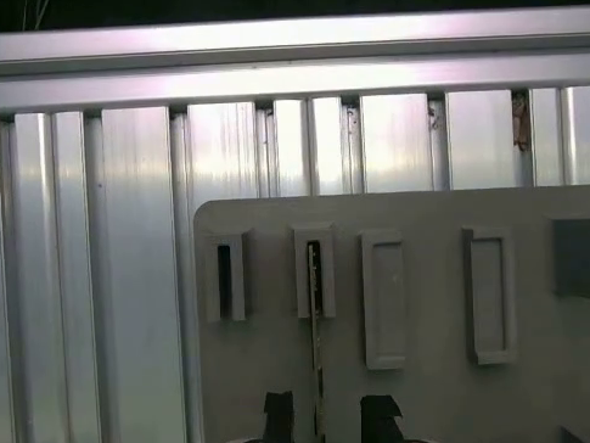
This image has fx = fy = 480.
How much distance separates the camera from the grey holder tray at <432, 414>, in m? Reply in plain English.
The grey holder tray at <432, 414> sits 0.215 m from the camera.
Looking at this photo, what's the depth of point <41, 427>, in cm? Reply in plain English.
From where the picture was taken, point <41, 427> is about 22.2 cm away.
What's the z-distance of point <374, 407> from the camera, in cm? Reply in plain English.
The distance from the camera to point <374, 407> is 14.2 cm.
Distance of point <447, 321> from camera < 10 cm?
no
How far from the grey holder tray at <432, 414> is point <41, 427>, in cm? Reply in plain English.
From point <41, 427> to the grey holder tray at <432, 414> it is 18.1 cm.
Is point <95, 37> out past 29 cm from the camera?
no
